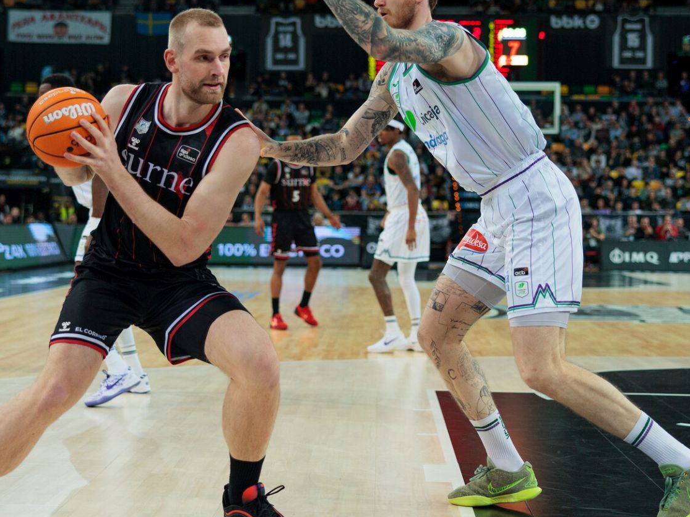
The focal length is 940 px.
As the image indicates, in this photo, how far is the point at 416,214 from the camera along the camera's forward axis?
906cm

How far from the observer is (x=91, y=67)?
101 ft

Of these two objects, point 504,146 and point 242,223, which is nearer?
point 504,146

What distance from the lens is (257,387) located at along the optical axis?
330cm

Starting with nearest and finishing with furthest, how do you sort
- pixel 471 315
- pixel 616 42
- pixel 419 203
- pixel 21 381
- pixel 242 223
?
pixel 471 315 → pixel 21 381 → pixel 419 203 → pixel 242 223 → pixel 616 42

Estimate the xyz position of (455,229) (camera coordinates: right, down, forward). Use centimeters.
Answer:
(266, -72, 2316)

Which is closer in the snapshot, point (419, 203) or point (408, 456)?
point (408, 456)

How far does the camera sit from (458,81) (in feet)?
12.0

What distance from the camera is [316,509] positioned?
3.91m

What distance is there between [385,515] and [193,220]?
153 centimetres

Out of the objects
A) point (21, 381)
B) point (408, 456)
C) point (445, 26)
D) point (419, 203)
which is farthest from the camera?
point (419, 203)

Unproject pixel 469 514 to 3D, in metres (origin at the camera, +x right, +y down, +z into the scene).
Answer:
(0.50, 1.05, 3.95)

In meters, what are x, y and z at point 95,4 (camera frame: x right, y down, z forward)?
(-8.50, -8.68, 31.35)

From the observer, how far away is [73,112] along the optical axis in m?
3.01

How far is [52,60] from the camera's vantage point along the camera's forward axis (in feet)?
101

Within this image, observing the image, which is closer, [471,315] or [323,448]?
[471,315]

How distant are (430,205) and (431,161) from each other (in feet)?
12.7

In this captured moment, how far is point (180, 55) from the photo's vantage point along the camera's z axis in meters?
3.25

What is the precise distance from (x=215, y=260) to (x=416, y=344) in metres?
13.7

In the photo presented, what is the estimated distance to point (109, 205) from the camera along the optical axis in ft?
11.4

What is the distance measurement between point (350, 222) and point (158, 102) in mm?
19828

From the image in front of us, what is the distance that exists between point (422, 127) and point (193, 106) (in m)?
1.04

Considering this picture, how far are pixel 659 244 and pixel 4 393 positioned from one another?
64.7 feet
